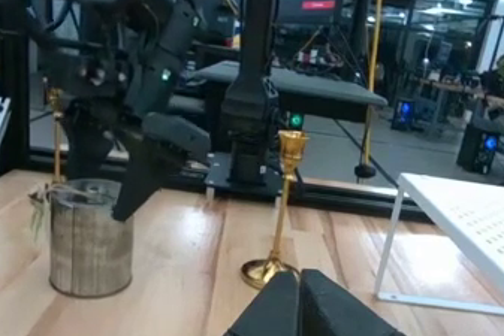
Does the width of the can exceed 30mm?
a. No b. Yes
Answer: b. Yes
How long would the can be if I held it up to a ruler?
a. 108mm b. 320mm c. 551mm d. 186mm
Answer: a. 108mm
How far away does the can sit from the point where this was shot?
a. 904mm b. 425mm c. 200mm
Answer: b. 425mm
